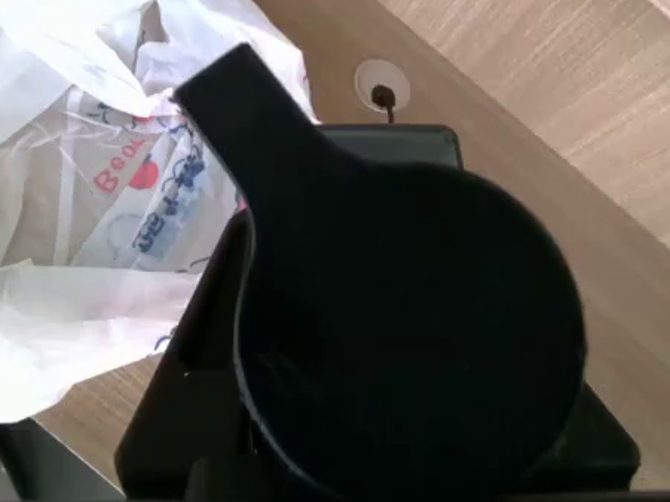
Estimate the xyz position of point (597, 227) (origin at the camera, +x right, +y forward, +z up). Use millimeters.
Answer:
(258, 499, 23)

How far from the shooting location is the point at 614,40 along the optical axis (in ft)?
1.28

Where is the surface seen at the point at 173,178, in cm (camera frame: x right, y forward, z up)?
(-12.8, 37.2, 5.7)

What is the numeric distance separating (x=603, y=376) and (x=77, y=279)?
1.463 feet

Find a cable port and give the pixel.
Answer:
(381,89)

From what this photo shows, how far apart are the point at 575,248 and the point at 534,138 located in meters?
0.12

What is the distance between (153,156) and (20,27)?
122 millimetres

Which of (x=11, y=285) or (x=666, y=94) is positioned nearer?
(x=11, y=285)

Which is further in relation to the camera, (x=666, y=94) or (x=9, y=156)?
(x=666, y=94)

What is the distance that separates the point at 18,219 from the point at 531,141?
46.2 cm

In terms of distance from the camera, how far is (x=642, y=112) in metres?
0.42

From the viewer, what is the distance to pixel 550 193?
0.49m

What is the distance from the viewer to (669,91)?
0.40 metres

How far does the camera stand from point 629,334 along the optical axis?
1.564 feet

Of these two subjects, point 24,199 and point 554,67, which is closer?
point 24,199

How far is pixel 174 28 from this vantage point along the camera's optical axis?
1.073 ft

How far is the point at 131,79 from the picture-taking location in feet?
1.16

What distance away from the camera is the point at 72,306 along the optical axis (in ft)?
0.94
